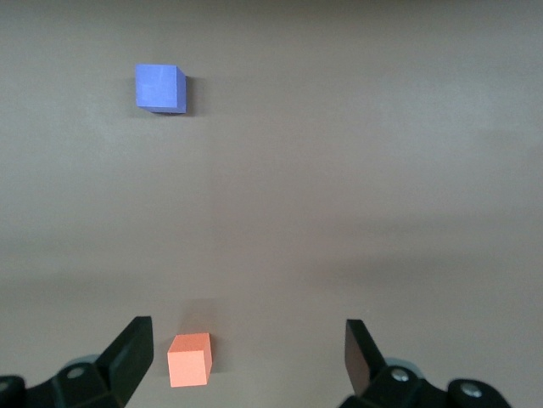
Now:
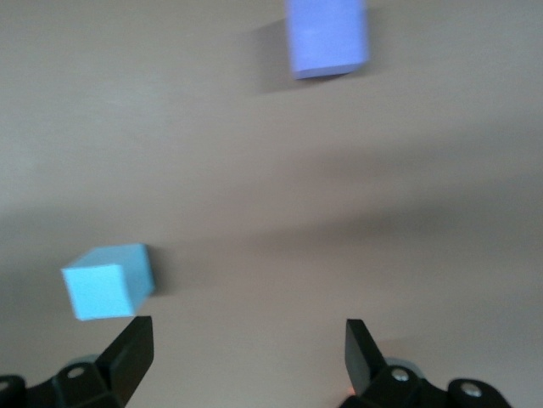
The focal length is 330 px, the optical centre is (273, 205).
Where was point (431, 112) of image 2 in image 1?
[235, 144]
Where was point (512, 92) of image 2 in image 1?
[284, 139]
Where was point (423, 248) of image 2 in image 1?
[228, 233]
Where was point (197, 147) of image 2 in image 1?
[82, 145]
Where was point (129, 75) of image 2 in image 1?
[42, 92]
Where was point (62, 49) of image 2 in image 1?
out of view
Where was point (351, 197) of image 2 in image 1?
[182, 192]
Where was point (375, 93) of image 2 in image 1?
[200, 127]
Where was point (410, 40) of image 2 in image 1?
[223, 99]
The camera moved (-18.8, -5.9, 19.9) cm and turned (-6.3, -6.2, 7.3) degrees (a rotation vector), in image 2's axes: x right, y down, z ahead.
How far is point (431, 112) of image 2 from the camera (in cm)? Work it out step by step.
Same point in image 1: (235, 144)
Lens distortion: small
Corrected for the turn = (235, 144) rotated by (6.3, 6.2, -7.3) degrees = (260, 109)
Parallax in x = 260 − 431 = -171 px
Pixels from centre = 260 − 273 = -13 px
Depth = (focal length × move right − pixels from centre × move ahead) ÷ parallax = (330 × (-18.8) − (-13) × 19.9) ÷ (-171) = (-6204 − (-258.7)) ÷ (-171) = -5945.3 ÷ (-171) = 34.8 cm
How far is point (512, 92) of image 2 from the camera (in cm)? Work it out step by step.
Same point in image 1: (284, 139)
Lens distortion: small
Corrected for the turn = (284, 139) rotated by (6.3, 6.2, -7.3) degrees = (310, 96)
Parallax in x = 310 − 512 = -202 px
Pixels from centre = 310 − 273 = 37 px
Depth = (focal length × move right − pixels from centre × move ahead) ÷ parallax = (330 × (-18.8) − 37 × 19.9) ÷ (-202) = (-6204 − 736.3) ÷ (-202) = -6940.3 ÷ (-202) = 34.4 cm
